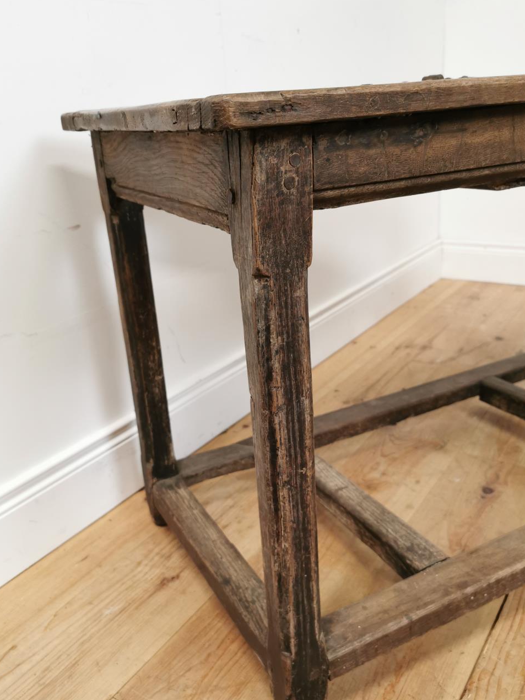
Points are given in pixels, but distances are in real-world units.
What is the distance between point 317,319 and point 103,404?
0.76 metres

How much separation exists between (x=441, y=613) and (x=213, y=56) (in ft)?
3.70

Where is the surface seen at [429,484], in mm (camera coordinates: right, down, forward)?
(326, 263, 1244)

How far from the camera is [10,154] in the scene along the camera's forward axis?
3.31ft

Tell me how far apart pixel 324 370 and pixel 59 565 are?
0.93m

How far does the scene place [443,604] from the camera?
0.79 m

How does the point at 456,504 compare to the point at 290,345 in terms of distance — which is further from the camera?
the point at 456,504

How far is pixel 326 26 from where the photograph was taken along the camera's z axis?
1658mm

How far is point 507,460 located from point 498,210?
4.50 feet

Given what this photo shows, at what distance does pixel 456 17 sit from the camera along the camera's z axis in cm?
226

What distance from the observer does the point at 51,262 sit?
110 centimetres

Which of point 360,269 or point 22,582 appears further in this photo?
point 360,269

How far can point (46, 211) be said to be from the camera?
108 centimetres

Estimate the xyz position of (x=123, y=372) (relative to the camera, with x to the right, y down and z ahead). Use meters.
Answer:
(-0.27, 0.05, 1.26)

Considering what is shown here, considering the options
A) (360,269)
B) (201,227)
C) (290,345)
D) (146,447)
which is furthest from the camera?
(360,269)

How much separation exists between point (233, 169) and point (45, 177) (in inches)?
23.5

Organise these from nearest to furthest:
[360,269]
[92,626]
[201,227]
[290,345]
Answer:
[290,345] → [92,626] → [201,227] → [360,269]

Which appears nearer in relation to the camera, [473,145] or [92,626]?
[473,145]

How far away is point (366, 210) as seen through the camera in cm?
198

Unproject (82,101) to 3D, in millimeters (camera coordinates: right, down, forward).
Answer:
(-306, -424, 1099)

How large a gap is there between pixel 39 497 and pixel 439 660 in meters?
0.70

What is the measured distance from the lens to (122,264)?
103 cm

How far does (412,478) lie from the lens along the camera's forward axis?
127 cm
